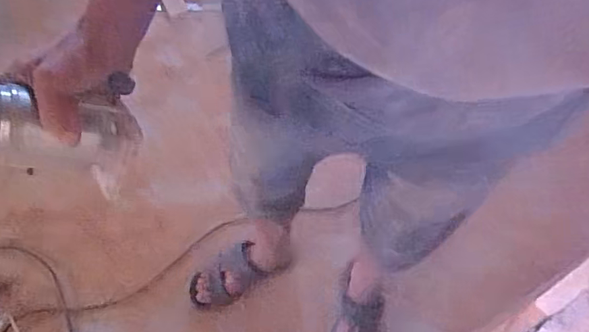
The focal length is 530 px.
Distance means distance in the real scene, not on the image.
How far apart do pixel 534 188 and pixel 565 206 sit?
0.285ft

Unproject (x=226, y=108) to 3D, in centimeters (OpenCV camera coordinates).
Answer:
(-20.7, -17.0, 157.3)

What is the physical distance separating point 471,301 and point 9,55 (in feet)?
4.79

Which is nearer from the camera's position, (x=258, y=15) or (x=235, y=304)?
(x=258, y=15)

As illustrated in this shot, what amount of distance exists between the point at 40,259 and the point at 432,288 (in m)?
0.95

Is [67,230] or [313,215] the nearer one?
[67,230]

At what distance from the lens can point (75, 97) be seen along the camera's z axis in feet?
1.47

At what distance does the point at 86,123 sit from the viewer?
1.492 feet

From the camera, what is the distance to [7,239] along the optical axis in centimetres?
113.8

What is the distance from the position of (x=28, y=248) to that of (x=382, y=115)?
94.4 centimetres

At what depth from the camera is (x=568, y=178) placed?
1.49m

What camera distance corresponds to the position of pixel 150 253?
4.240 ft

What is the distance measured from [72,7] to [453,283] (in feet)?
5.14

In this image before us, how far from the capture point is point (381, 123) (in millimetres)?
584

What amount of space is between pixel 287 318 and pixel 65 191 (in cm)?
64.2

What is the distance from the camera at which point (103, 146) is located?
468 mm

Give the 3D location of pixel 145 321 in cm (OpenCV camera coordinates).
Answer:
(-35.7, 37.1, 120.3)

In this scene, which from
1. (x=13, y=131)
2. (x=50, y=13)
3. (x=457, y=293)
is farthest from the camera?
(x=50, y=13)

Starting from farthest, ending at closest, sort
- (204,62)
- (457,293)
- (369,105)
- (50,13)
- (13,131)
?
1. (50,13)
2. (204,62)
3. (457,293)
4. (369,105)
5. (13,131)

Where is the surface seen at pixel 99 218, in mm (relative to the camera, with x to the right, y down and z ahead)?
(-493, 132, 1279)

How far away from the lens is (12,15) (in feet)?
5.25

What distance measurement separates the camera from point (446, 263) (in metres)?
1.38

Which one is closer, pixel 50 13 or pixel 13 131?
pixel 13 131
